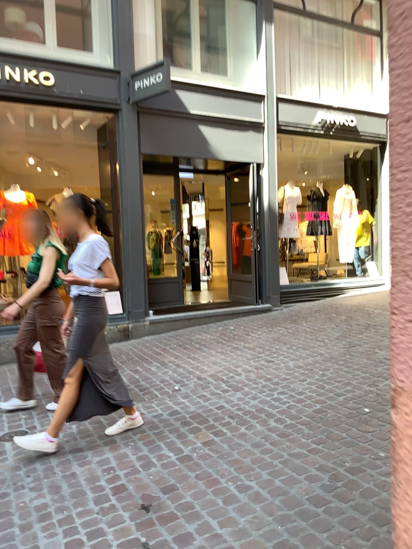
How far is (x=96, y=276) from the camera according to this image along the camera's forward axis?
2.97 metres

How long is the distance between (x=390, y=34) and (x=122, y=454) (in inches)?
109

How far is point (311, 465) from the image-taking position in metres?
2.49

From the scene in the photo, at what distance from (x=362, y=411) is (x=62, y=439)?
2.05 meters

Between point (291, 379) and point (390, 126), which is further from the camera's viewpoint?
point (291, 379)

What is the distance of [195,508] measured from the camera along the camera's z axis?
2207 millimetres

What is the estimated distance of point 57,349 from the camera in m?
3.74

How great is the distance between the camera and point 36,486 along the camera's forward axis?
2572mm

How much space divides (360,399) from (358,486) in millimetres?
1144

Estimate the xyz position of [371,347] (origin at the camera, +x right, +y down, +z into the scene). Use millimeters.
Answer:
(1672, 758, 4648)

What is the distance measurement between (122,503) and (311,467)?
1.01 m

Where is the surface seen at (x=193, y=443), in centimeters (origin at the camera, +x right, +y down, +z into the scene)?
(-9, 109, 290)

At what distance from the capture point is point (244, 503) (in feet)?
7.23

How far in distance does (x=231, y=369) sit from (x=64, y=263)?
1896 millimetres

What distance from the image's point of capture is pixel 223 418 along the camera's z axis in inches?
128

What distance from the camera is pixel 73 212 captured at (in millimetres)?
3008

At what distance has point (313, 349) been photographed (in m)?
4.83

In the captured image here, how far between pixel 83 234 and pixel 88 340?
0.71 m

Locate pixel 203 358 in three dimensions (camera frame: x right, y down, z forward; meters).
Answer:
(-0.03, 0.92, 4.93)
